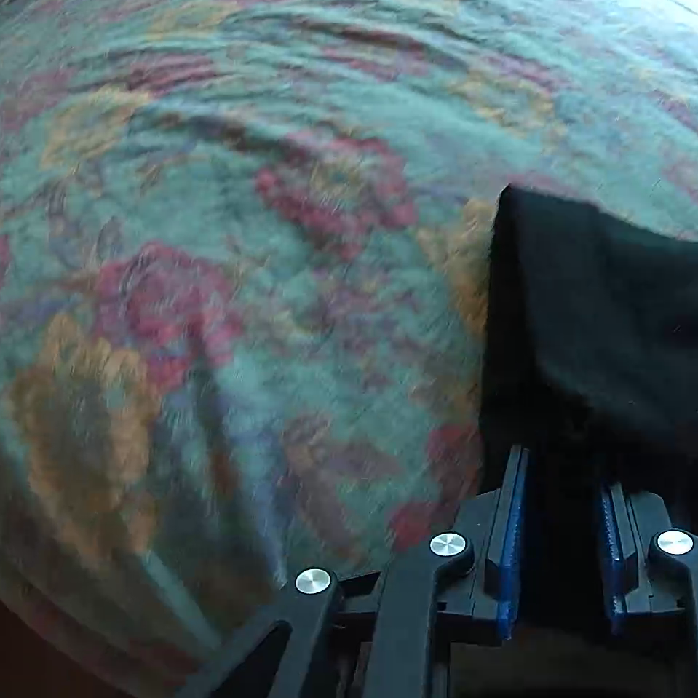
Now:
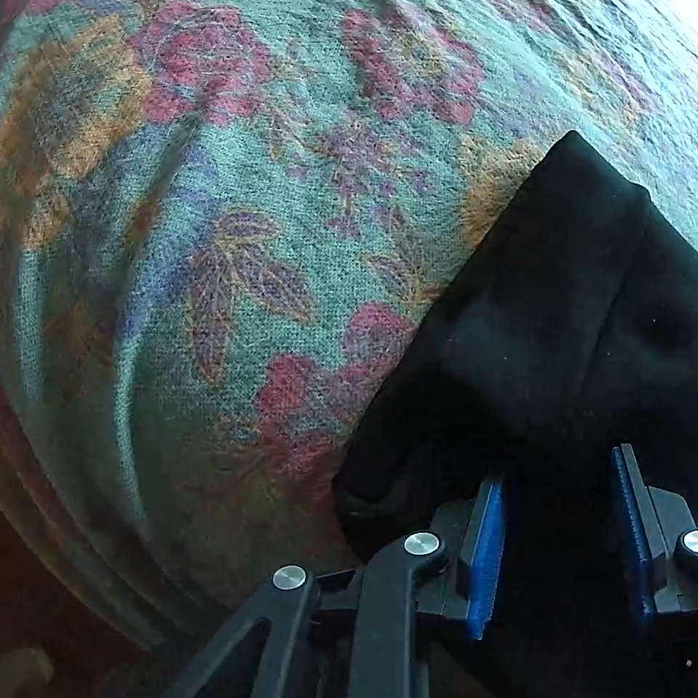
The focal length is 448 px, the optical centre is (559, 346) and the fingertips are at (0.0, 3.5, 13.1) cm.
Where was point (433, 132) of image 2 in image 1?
[394, 247]
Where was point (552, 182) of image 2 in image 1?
[522, 248]
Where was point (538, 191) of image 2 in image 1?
[515, 262]
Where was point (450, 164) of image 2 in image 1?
[425, 267]
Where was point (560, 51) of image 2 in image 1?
[451, 82]
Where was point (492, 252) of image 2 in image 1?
[510, 335]
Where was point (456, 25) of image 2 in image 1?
[352, 123]
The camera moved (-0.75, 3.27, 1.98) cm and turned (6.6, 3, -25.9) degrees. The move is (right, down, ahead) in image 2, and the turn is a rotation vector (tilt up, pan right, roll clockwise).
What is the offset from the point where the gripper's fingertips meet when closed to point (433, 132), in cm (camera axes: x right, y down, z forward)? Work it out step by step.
Same point in image 1: (394, 247)
Lens distortion: too large to triangulate
Depth by eye ~ 15.0 cm
Right of the camera ~ -4.8 cm
Down from the camera ~ -8.0 cm
Offset = (right, down, depth) - fingertips = (-4.8, -8.0, 15.0) - (0.0, 3.5, 13.1) = (-4.8, -11.5, 1.9) cm
Between the fingers? no
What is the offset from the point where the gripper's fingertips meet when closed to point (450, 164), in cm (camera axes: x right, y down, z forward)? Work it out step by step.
Same point in image 1: (425, 267)
Lens distortion: too large to triangulate
Depth by eye ~ 15.2 cm
Right of the camera ~ -4.0 cm
Down from the camera ~ -6.7 cm
Offset = (right, down, depth) - fingertips = (-4.0, -6.7, 15.2) - (0.0, 3.5, 13.1) = (-4.0, -10.2, 2.1) cm
Between the fingers? no
